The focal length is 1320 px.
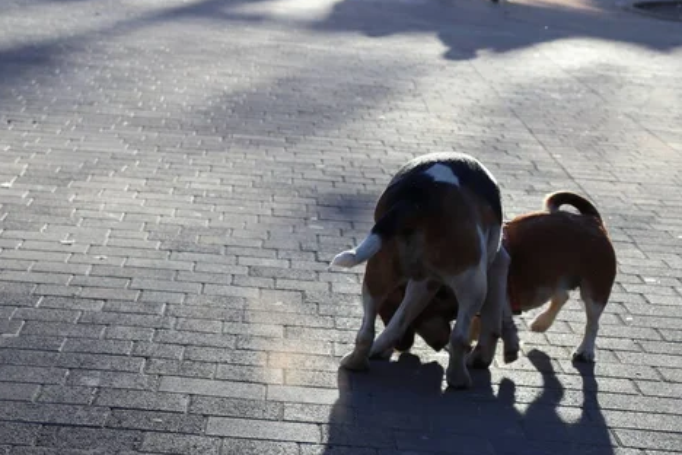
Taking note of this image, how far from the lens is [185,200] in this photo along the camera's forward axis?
300 inches

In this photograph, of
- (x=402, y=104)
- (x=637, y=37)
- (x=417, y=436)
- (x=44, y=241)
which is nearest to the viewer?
(x=417, y=436)

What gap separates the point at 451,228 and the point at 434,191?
16 cm

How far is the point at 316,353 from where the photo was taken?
540 cm

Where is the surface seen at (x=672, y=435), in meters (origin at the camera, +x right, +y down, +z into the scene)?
(1.21, 0.76, 4.86)

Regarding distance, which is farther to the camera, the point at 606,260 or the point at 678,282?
the point at 678,282

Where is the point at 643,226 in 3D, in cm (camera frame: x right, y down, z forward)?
(178, 0, 780)

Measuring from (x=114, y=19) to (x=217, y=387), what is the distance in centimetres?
1029

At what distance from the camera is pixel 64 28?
44.8ft

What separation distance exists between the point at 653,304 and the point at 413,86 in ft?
18.9

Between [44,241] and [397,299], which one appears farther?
[44,241]

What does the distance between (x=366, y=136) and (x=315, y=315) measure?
13.2ft

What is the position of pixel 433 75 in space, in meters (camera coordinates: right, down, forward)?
(0.88, -1.44, 12.50)

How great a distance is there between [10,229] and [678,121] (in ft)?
20.8

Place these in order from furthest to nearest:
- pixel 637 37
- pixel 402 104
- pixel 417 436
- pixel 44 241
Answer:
pixel 637 37 → pixel 402 104 → pixel 44 241 → pixel 417 436

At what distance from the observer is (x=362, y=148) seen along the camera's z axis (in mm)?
9324

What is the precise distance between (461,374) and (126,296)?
1649 mm

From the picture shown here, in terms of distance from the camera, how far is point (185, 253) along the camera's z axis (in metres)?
6.62

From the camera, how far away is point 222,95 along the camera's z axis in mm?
10905

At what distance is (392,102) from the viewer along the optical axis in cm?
1105

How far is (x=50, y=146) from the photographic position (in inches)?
344

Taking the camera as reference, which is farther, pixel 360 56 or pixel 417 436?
pixel 360 56

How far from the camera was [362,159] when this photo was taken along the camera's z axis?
8.97m
